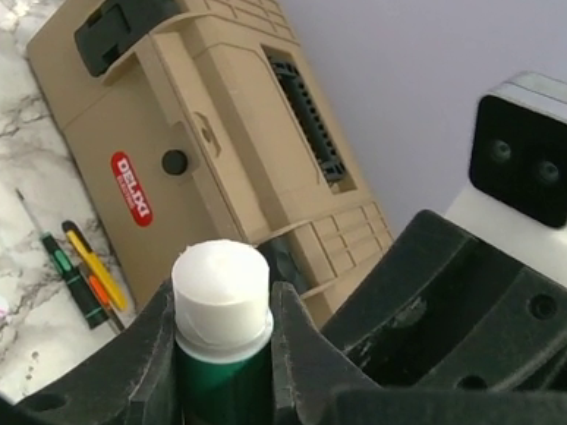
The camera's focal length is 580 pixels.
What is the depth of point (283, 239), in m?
0.47
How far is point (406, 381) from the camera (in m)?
0.20
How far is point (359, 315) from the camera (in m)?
0.19
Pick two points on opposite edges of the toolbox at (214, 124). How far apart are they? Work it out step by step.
Real size ≈ 28.2 cm
Opposite edges: (86, 187), (314, 76)
Size in the image = √((314 - 86)² + (187 - 76)²) = 254 px
